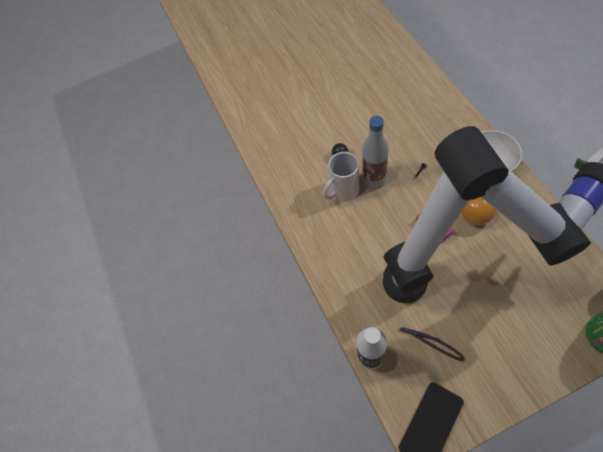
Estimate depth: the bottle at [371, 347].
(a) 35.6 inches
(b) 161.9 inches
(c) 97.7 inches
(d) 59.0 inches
a
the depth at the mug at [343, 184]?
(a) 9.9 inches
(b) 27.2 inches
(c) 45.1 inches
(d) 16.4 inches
c
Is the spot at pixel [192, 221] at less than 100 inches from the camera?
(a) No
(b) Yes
b
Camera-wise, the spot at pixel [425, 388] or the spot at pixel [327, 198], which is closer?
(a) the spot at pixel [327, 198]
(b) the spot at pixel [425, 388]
b
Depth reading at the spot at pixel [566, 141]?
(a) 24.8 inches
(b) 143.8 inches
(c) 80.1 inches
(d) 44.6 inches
c
